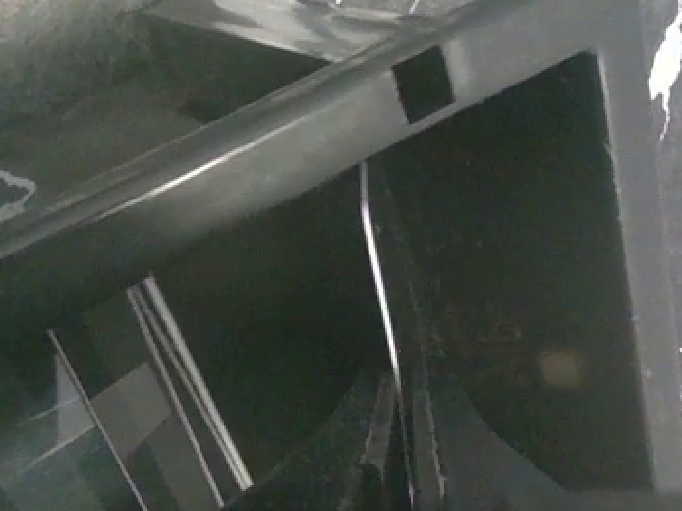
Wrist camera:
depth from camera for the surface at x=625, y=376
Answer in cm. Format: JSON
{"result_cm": 14.9}
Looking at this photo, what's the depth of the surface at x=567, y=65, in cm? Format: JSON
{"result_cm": 12.3}
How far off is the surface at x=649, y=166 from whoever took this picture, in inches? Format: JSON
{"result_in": 5.3}
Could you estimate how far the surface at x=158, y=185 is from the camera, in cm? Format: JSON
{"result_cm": 9.2}
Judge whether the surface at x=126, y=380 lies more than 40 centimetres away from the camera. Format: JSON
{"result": false}
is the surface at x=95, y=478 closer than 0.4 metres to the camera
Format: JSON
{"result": true}
